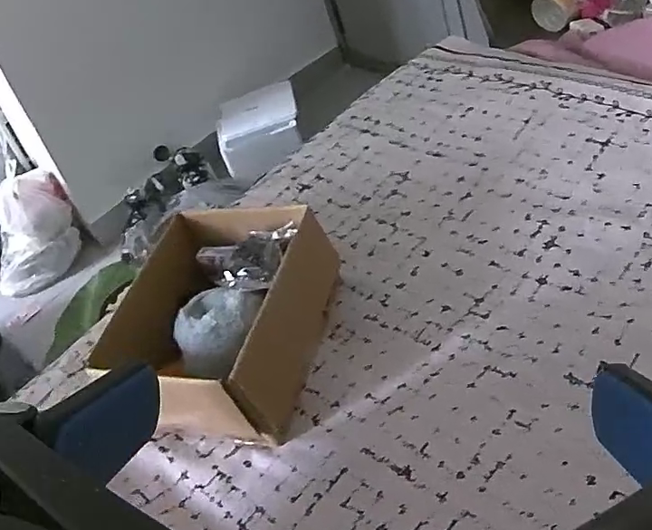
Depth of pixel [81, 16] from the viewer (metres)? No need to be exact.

Seen from the camera, pixel [81, 16] lies at a depth of 1.4 meters.

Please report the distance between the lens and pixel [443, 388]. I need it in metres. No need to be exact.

From where the picture was taken, pixel [443, 388] is about 0.5 meters away.

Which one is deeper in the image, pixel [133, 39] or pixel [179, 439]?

Between pixel [179, 439] and pixel [133, 39], the more distant from the lens is pixel [133, 39].

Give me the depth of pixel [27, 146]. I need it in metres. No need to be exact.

Measured from the camera, pixel [27, 146] is 1.6 meters away.

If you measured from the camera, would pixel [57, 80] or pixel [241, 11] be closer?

Pixel [57, 80] and pixel [241, 11] differ in depth, and the closer of them is pixel [57, 80].

